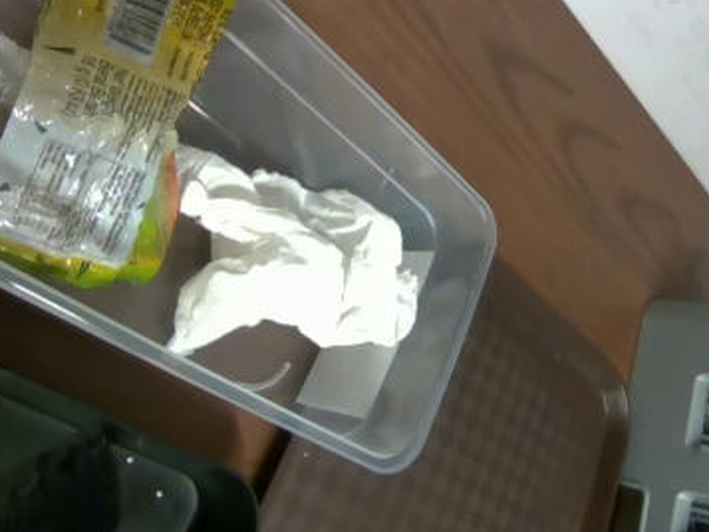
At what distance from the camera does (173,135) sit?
0.815 feet

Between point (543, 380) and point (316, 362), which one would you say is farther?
point (543, 380)

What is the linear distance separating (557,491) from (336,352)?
9.84 inches

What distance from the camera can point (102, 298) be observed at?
0.283m

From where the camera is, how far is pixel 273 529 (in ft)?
1.107

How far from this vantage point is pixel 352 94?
10.43 inches

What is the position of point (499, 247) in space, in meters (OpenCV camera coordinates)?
(0.105, -0.014, 0.457)

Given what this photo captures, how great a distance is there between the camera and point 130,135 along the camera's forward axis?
228 mm

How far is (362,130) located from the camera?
28.4cm

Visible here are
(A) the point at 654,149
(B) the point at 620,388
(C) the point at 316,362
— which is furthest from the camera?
(A) the point at 654,149

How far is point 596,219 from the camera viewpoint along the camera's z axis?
1.753 ft

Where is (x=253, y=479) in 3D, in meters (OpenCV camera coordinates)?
(-0.050, 0.107, 0.335)

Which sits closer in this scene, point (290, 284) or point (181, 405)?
point (290, 284)

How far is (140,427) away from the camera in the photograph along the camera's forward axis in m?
0.304

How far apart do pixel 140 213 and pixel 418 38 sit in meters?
0.249

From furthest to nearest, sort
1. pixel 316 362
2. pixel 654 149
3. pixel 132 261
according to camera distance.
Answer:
pixel 654 149
pixel 316 362
pixel 132 261

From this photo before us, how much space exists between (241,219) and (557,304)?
0.298 m

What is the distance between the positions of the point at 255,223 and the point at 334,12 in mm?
162

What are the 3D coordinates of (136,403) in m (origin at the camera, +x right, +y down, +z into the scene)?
(-0.097, 0.062, 0.303)

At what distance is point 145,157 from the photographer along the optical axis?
23.2cm

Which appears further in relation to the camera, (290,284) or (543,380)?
(543,380)

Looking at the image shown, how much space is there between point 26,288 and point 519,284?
0.332 meters

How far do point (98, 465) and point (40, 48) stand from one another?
0.526 feet
